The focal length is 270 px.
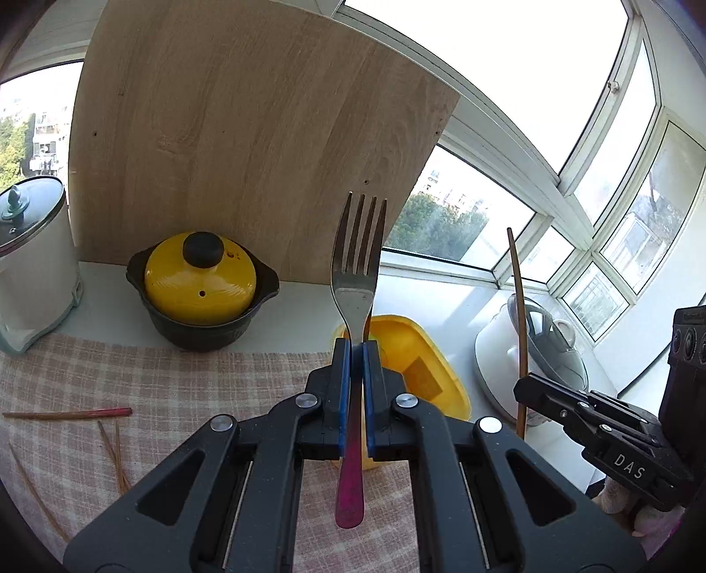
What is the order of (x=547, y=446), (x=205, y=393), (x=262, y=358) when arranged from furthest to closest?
(x=547, y=446), (x=262, y=358), (x=205, y=393)

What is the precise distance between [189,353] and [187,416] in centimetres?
8.5

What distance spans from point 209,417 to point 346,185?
36.2 cm

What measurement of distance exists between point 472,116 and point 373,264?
426 millimetres

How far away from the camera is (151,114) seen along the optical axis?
0.703 ft

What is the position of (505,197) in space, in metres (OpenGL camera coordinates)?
(0.444, 0.239, -0.686)

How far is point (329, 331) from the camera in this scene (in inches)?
16.80

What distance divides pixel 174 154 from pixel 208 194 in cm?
7.7

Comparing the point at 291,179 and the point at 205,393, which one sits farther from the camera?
the point at 291,179

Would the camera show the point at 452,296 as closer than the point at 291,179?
No

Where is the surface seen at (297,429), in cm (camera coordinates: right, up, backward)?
(-1.5, -4.1, -6.5)

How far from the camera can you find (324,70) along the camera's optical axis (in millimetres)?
266

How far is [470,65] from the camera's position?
38.6 centimetres

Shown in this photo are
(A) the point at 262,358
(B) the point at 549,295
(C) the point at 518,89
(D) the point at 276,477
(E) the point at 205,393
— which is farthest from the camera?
(B) the point at 549,295

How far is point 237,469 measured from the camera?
2.18 inches

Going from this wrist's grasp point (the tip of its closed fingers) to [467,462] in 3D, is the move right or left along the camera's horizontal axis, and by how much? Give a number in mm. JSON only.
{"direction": "right", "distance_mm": 33}

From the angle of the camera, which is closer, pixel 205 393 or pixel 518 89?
pixel 205 393

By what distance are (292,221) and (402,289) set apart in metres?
0.319

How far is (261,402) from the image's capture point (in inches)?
11.26

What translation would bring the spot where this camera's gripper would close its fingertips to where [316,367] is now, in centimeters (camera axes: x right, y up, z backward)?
(-5.2, -8.8, -22.9)

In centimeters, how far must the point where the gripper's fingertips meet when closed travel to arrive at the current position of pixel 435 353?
17.4

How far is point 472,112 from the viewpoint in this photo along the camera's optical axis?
0.385 m

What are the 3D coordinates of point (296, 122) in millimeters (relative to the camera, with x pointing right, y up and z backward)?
(-74, 201, -303)

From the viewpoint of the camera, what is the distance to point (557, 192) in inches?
24.81

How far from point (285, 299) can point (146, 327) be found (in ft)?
0.749

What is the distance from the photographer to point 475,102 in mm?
419

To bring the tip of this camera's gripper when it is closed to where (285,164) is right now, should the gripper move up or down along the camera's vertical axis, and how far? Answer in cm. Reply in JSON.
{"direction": "up", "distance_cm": 18.9}
